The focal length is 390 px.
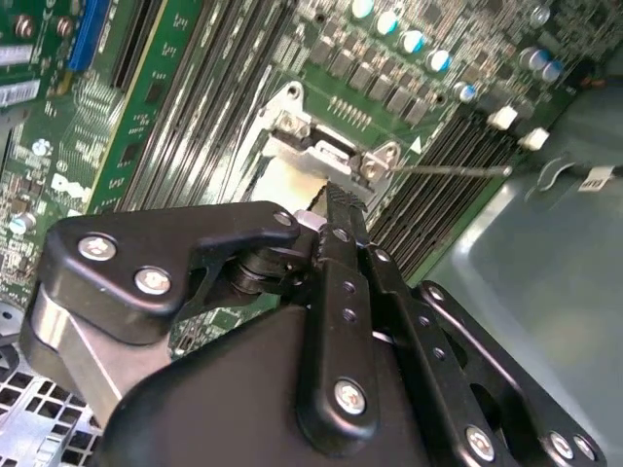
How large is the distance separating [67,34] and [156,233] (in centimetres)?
11.6

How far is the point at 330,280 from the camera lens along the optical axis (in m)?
0.091

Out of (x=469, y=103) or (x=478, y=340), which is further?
(x=469, y=103)

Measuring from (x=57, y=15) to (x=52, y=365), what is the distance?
0.125 metres

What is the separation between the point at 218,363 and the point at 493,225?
18.3 centimetres

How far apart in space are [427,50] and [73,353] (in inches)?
6.84

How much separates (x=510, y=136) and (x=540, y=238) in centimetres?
4.9

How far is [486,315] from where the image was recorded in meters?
0.180

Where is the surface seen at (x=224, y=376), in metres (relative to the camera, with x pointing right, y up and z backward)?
(-0.014, -0.024, -0.063)

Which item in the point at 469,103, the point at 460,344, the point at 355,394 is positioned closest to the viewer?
the point at 355,394

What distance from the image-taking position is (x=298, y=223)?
120mm

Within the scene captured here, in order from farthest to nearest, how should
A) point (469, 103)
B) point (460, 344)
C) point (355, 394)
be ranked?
point (469, 103), point (460, 344), point (355, 394)

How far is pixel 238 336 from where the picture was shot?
0.238 ft

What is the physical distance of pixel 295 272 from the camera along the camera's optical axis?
11.4cm

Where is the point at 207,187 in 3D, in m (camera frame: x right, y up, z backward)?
(-0.052, 0.023, -0.197)

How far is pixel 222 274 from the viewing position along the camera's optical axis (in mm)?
108

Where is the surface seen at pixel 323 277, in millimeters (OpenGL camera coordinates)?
(3, -11, -92)

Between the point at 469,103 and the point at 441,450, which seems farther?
the point at 469,103

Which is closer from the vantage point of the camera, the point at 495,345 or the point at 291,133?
the point at 495,345

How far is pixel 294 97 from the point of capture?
7.03 inches

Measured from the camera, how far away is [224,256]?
9.6 centimetres

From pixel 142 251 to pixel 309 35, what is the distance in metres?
0.132

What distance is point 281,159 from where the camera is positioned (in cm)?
18.6
